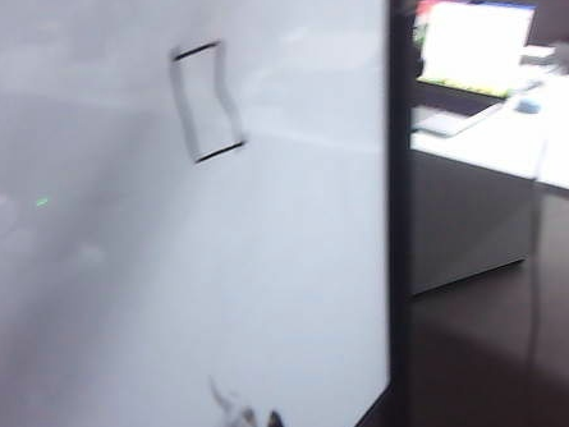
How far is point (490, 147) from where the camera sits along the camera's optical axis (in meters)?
1.158

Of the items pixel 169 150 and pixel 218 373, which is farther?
pixel 218 373

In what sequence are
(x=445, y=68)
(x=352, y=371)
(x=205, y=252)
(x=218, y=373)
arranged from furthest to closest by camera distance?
(x=445, y=68), (x=352, y=371), (x=218, y=373), (x=205, y=252)

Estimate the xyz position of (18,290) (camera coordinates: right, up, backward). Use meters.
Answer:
(-0.147, -0.043, -0.332)

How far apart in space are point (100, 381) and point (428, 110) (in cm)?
110.0

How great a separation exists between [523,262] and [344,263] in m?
1.636

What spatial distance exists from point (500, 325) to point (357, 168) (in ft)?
4.627

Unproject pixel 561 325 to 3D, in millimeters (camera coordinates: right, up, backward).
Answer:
(850, -343, -1752)

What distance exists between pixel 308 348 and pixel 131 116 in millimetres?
328

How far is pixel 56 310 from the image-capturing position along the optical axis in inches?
13.90

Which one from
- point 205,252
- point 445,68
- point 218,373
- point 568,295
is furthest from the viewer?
point 568,295

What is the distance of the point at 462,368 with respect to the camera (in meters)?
1.664

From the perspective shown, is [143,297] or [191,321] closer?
[143,297]

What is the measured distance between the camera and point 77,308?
364 mm

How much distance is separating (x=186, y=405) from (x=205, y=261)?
4.71 inches

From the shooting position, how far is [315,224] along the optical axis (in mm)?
543

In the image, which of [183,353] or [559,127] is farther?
[559,127]

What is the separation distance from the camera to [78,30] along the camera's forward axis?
0.322 metres

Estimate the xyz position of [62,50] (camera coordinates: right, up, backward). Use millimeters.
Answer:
(-119, 87, -317)

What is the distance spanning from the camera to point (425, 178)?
5.575ft

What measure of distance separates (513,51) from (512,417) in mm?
926

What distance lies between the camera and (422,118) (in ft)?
4.264

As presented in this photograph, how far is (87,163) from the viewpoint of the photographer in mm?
344
